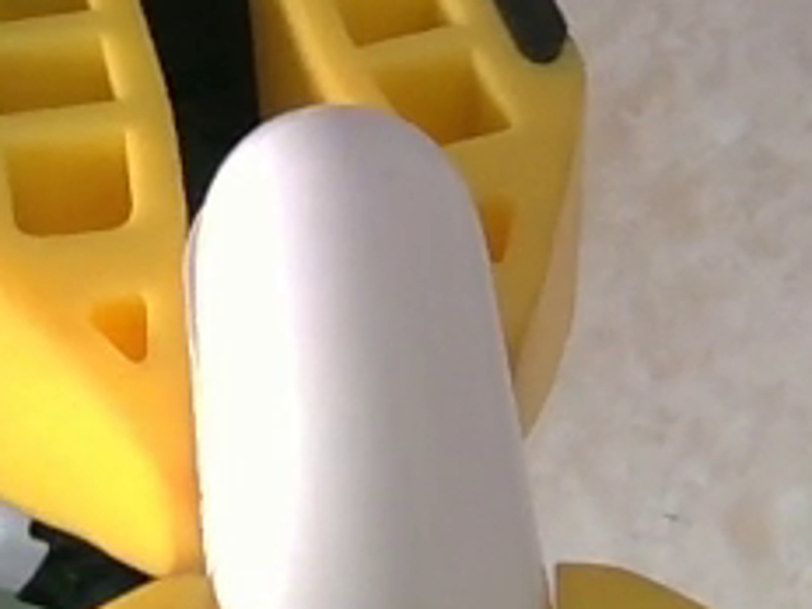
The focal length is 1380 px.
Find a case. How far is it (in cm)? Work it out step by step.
Position in the image: (351, 439)
Edges: (204, 554), (530, 511)
Apparent size = sqrt((530 - 204)**2 + (554 - 511)**2) = 329 px
Real size ~ 2.1 cm
Distance = focal length * real size / apparent size = 1380 * 2.1 / 329 = 8.8 cm
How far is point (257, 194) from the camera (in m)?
0.097
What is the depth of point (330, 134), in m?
0.099
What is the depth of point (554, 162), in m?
0.122
